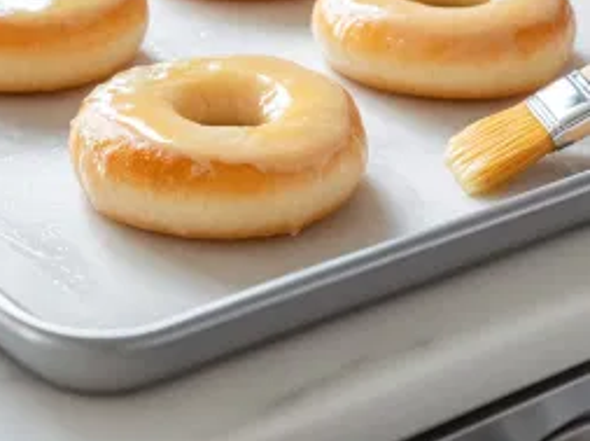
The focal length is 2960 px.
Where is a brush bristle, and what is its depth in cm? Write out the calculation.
Position in the image: (497, 150)
Edge pixels: (453, 171), (542, 127)
Apparent size = sqrt((542 - 453)^2 + (171 - 127)^2) = 99 px
Real size: about 3.2 cm
Distance from the camera = focal length * real size / apparent size = 2960 * 3.2 / 99 = 95.7 cm
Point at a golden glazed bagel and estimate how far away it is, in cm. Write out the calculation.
Position in the image: (220, 148)
Edge pixels: (71, 148), (364, 145)
Apparent size = sqrt((364 - 71)^2 + (148 - 145)^2) = 293 px
Real size: about 9.4 cm
Distance from the camera = focal length * real size / apparent size = 2960 * 9.4 / 293 = 95.0 cm
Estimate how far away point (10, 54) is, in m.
1.039
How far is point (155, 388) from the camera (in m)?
0.880
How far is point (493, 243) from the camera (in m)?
0.929
